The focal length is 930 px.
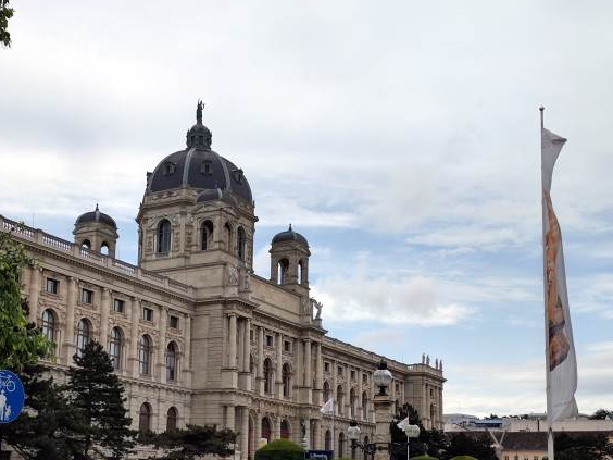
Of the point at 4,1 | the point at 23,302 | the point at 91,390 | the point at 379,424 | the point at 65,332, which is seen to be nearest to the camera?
the point at 4,1

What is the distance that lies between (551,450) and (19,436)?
2990 cm

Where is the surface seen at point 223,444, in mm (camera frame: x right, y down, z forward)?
(-5625, 14479, 62516)

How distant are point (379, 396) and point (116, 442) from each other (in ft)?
105

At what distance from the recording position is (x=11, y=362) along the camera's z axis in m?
15.4

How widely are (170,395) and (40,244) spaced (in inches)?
795

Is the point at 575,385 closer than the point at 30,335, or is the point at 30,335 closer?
the point at 30,335

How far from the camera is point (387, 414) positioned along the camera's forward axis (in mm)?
24690

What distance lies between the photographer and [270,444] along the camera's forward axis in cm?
4492

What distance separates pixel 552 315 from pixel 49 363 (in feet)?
147

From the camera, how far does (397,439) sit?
7643cm

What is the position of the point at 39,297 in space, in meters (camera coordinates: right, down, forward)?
(-18.63, 4.70, 63.96)

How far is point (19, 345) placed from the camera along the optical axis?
1502cm

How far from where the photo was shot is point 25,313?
19.4 metres

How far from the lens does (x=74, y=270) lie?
68.1 metres

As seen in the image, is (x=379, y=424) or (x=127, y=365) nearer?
(x=379, y=424)

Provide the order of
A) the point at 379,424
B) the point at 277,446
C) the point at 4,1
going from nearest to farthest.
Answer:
the point at 4,1, the point at 379,424, the point at 277,446

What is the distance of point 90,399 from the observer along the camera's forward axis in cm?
5394

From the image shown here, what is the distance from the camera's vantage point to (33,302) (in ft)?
205

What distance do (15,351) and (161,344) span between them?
6319cm

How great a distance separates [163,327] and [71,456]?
29343mm

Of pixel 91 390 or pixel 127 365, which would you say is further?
pixel 127 365

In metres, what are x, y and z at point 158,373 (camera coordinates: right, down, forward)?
(-12.35, 11.95, 76.76)
